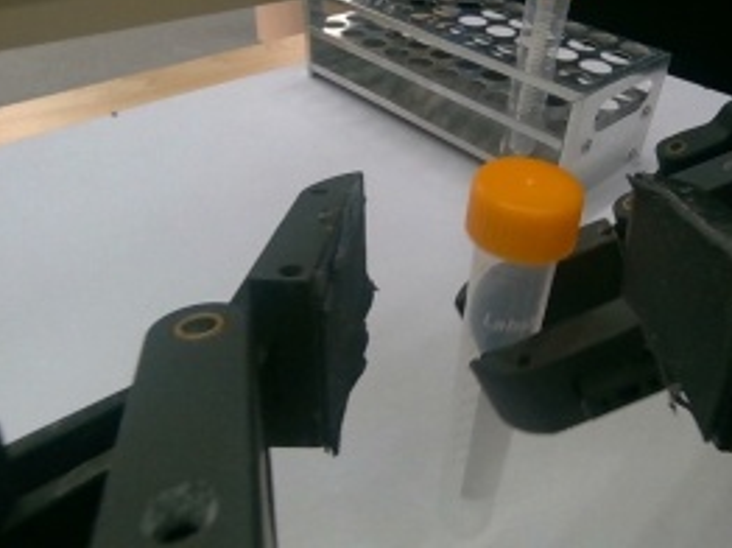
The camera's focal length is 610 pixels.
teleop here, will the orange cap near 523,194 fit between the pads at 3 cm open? yes
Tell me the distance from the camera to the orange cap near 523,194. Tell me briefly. It's 11.0 cm away.
